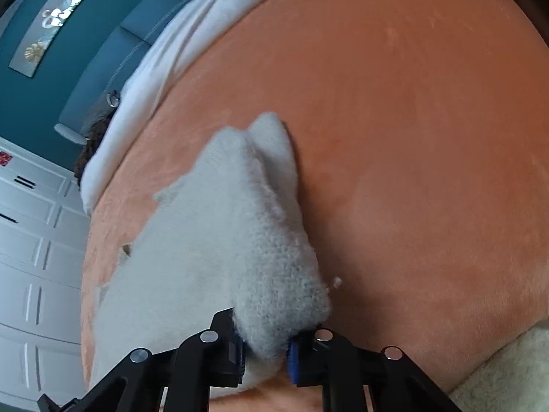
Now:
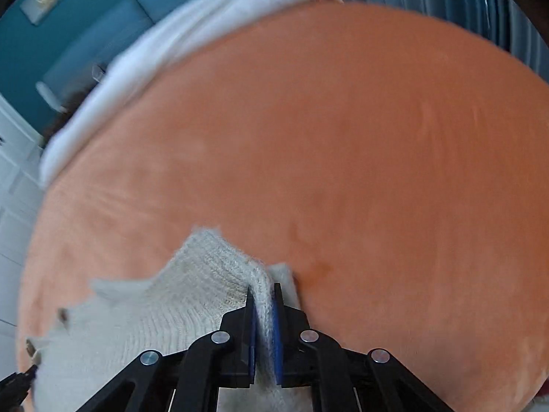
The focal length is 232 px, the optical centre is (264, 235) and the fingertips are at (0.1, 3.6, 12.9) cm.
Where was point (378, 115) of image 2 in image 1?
[352, 47]
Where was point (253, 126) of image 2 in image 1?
[264, 84]
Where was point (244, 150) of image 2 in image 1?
[261, 101]
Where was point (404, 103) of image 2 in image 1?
[372, 34]
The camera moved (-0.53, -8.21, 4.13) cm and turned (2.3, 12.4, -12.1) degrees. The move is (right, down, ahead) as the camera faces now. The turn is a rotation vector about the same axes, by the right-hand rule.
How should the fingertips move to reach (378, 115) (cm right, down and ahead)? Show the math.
Match in image 1: (352, 47)
Lens distortion: too large to triangulate
Depth ≈ 19.4 cm
Right of the camera ≈ 11.8 cm
Down from the camera ≈ -12.5 cm
From the fingertips = (right, down, depth) - fingertips = (11.8, -12.5, 19.4) - (0.1, 3.6, 12.9) = (11.7, -16.1, 6.5) cm
Between the fingers? no
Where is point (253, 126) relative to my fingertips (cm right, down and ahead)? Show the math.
Match in image 1: (264, 84)
Lens distortion: too large to triangulate
Depth ≈ 25.1 cm
Right of the camera ≈ -1.2 cm
Down from the camera ≈ -12.9 cm
From the fingertips = (right, down, depth) - fingertips = (-1.2, -12.9, 25.1) - (0.1, 3.6, 12.9) = (-1.3, -16.5, 12.2) cm
Between the fingers? no
